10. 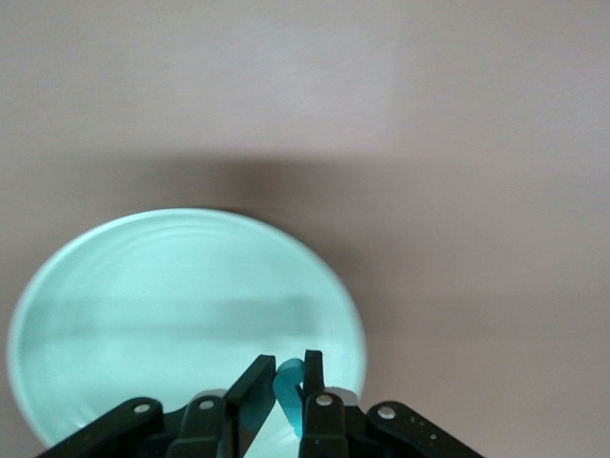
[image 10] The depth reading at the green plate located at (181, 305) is 22.9 centimetres.
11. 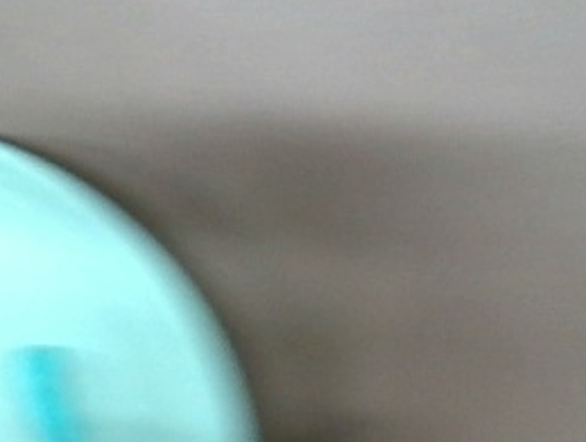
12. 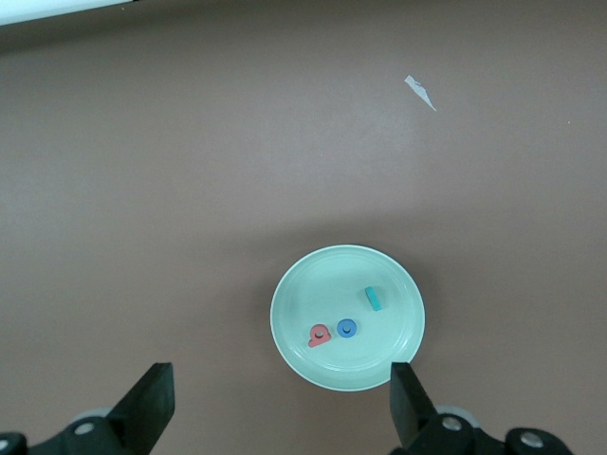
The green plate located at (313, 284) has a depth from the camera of 49.0 centimetres.
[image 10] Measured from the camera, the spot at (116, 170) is 20.9 centimetres away.
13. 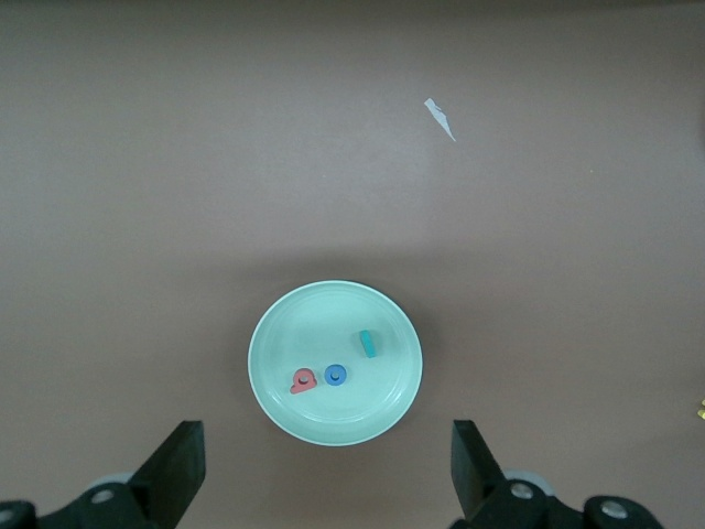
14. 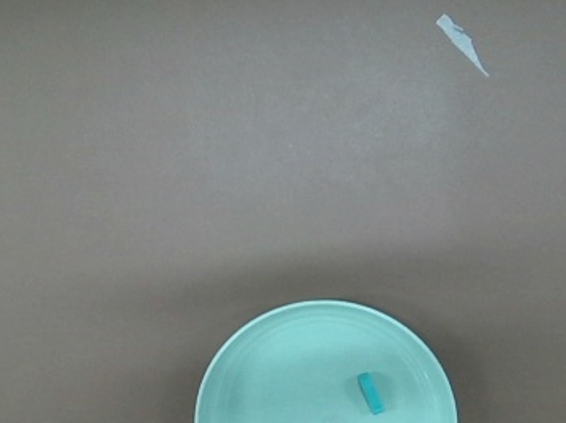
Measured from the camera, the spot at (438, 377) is 44.9 centimetres away.
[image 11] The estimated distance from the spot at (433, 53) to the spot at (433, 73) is 0.5 centimetres.
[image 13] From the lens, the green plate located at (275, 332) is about 49.6 centimetres away.
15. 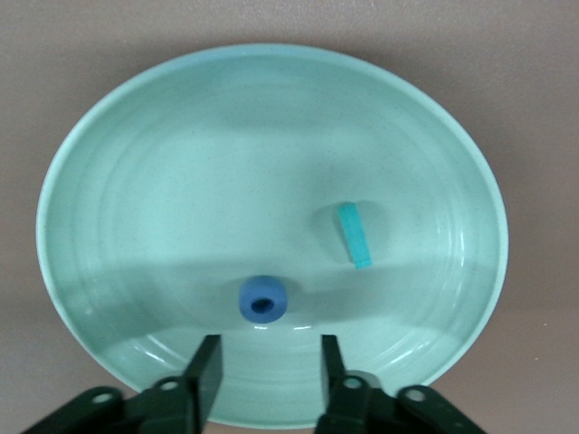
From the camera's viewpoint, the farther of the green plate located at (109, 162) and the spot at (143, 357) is the spot at (143, 357).
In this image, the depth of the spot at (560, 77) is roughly 13.7 centimetres.
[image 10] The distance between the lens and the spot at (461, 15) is 20.3 centimetres.
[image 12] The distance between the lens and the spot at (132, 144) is 48.8 centimetres.
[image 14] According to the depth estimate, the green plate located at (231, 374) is 47.2 centimetres from the camera.
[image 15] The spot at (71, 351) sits 21.0 centimetres from the camera.
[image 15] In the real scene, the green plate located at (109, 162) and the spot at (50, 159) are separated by 3.8 centimetres, point to point.
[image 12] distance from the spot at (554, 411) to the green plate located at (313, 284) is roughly 37.0 centimetres
